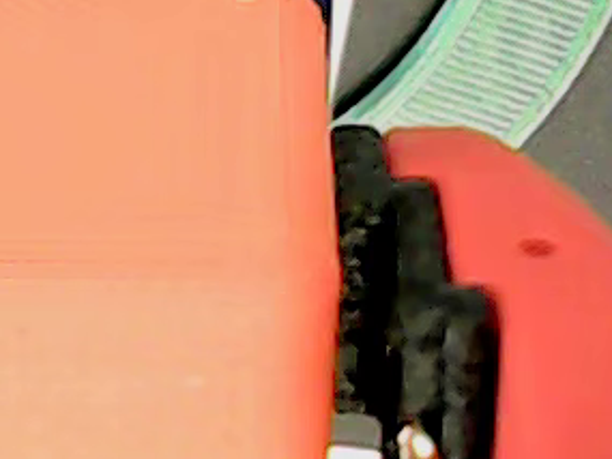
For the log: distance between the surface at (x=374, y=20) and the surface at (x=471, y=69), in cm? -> 0.6 centimetres
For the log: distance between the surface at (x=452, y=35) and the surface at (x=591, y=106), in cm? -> 1.0 centimetres
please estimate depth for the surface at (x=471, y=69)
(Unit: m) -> 0.081 metres
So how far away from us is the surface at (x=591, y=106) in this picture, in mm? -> 83 millimetres
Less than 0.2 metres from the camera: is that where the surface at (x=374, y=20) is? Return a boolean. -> true
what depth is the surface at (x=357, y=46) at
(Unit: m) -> 0.081 metres
